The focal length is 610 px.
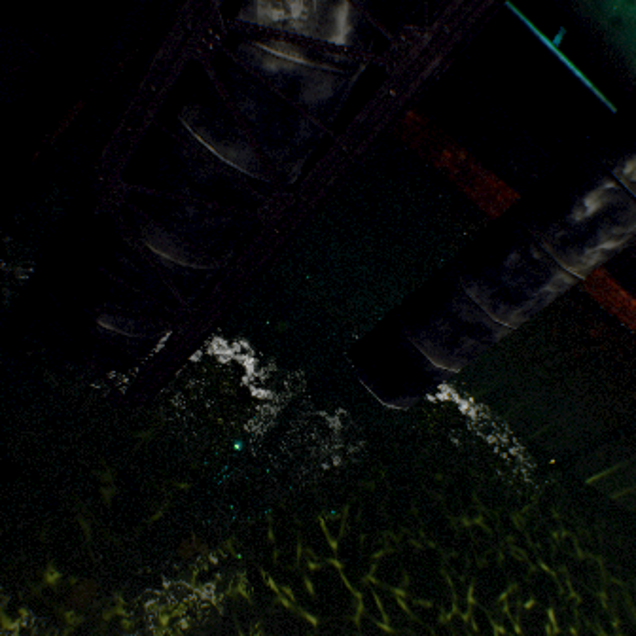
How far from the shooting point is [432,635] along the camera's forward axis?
8.85 m

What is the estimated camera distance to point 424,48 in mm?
1872

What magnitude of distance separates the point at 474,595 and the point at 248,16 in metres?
10.5

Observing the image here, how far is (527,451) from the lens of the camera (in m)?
12.5

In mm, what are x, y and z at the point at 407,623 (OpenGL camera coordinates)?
(1282, -4486, -8704)

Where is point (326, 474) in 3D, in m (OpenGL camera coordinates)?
(0.10, -2.52, -9.56)

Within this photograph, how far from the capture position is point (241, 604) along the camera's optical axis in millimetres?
7314

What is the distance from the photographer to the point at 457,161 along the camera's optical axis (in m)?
9.01

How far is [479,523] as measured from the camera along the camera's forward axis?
1122cm

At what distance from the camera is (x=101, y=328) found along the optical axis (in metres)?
2.69

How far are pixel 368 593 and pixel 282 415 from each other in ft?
17.0

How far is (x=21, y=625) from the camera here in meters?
5.31

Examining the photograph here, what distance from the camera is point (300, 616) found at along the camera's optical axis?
7770mm

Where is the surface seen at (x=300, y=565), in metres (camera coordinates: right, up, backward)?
(-0.28, -3.48, -8.30)
